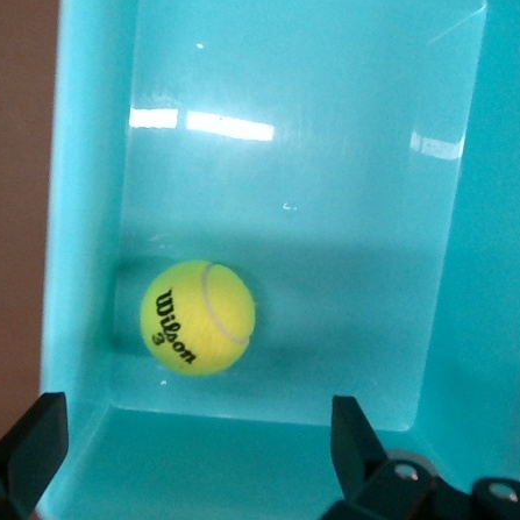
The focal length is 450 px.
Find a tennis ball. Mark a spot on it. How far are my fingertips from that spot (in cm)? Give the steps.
Where the fingertips would meet: at (203, 406), depth: about 16.4 cm
Tennis ball: at (198, 317), depth: about 23.8 cm
Forward = object depth - fingertip depth = 23.8 - 16.4 = 7.4 cm
Right of the fingertips: about -0.8 cm
Down from the fingertips: about -2.0 cm
Straight-line distance = sqrt(forward^2 + right^2 + down^2) = sqrt(7.4^2 + (-0.8)^2 + (-2.0)^2) = 7.7 cm
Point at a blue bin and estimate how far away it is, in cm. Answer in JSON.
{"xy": [363, 135], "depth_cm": 28.7}
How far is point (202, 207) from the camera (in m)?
0.289
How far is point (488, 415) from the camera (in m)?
0.244
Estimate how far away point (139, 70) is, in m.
0.276
